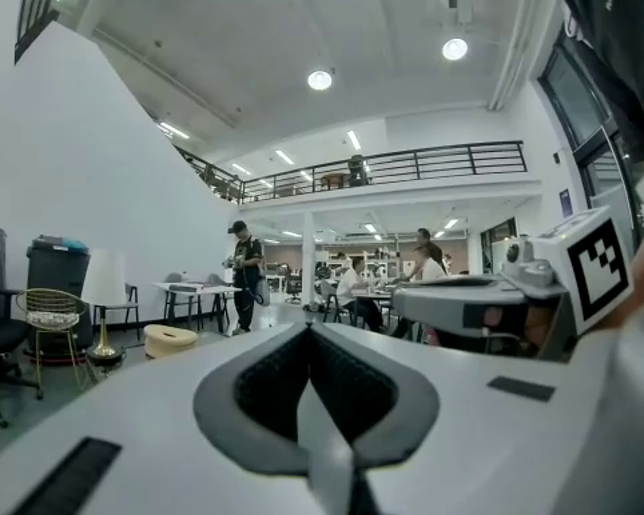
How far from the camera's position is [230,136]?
5.699 meters

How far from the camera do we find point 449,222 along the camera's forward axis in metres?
5.365

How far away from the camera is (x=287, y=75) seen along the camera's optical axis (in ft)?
12.525

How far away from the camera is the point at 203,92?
403.3cm

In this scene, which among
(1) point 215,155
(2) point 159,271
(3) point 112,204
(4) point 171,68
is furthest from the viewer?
(1) point 215,155

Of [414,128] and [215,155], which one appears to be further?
[215,155]

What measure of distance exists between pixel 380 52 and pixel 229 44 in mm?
3518

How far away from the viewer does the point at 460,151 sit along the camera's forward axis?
3701 millimetres

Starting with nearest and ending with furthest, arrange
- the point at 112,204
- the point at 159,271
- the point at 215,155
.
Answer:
the point at 112,204
the point at 159,271
the point at 215,155

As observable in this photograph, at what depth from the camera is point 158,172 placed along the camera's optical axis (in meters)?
2.140

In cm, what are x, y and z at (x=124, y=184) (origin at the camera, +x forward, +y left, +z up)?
(172.3, 244.7, 82.8)

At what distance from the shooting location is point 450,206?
421.7 cm

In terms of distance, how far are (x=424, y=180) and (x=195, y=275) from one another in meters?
4.618

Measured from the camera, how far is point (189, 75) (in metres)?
3.313

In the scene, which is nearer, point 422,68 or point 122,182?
point 122,182

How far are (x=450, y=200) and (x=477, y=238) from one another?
509.1cm

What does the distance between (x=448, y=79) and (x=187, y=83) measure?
22.883ft

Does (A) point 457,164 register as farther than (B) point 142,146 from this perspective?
Yes

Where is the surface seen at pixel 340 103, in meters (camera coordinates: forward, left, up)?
(4.391, -0.567, 4.028)

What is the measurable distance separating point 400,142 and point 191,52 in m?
5.630

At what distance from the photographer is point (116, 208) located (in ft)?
5.536

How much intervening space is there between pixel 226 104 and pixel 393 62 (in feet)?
16.083

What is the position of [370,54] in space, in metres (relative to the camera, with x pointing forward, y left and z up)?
(3.203, -1.269, 4.569)
